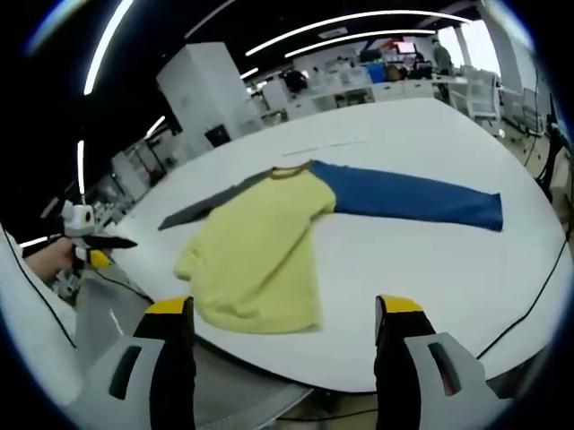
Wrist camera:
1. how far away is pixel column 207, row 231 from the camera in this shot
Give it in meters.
0.422 meters
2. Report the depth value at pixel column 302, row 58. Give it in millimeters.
4706 millimeters
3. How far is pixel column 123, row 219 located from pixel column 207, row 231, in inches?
61.4 inches
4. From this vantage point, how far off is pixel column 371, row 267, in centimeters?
21.0 centimeters
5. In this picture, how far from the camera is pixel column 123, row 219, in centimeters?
129.3 centimeters
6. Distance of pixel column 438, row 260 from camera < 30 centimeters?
Yes
